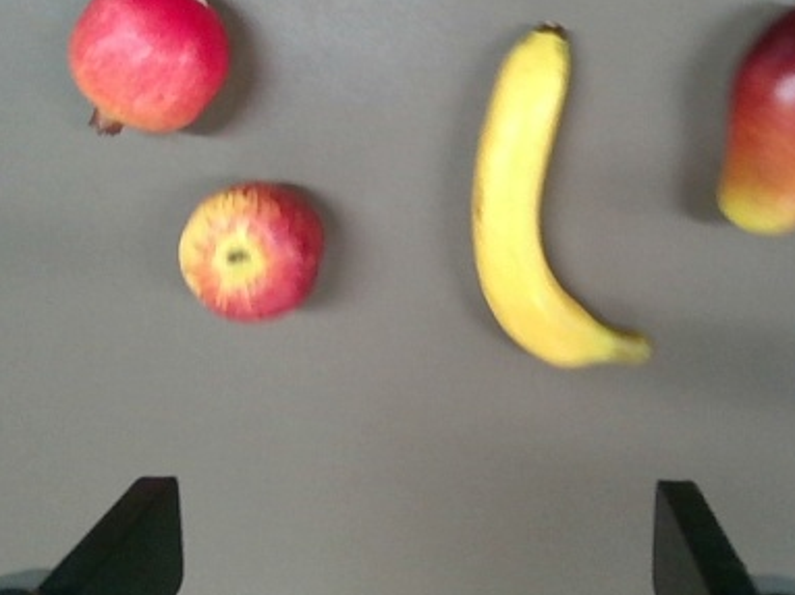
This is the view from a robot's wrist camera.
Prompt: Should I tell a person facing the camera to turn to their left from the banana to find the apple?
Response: No

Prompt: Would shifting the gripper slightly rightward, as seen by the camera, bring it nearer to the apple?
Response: No

